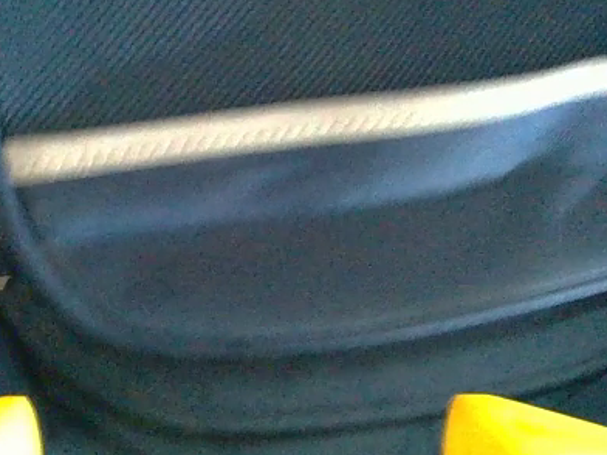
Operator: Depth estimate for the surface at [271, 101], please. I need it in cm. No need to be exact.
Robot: 16cm
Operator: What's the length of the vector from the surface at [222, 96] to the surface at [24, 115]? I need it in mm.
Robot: 49mm
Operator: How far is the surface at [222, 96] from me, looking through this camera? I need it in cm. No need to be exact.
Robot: 15cm
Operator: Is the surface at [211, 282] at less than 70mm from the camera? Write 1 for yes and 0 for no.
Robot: 0
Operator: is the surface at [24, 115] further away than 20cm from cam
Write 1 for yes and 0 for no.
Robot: 0
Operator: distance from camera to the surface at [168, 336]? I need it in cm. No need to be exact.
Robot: 15cm
